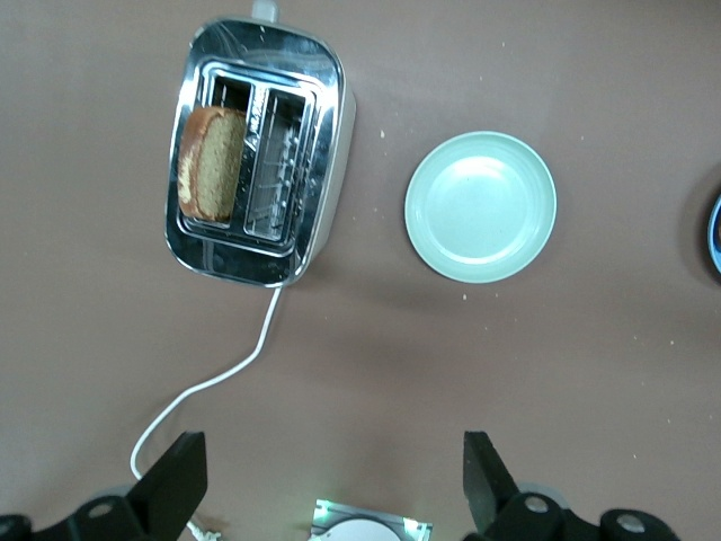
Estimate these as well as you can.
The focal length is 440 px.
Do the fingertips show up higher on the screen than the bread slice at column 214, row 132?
no
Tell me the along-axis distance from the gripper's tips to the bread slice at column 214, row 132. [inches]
9.5 in
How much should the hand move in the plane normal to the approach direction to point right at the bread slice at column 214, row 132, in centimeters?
12.4 cm left / 17.0 cm up
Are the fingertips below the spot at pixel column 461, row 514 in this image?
no
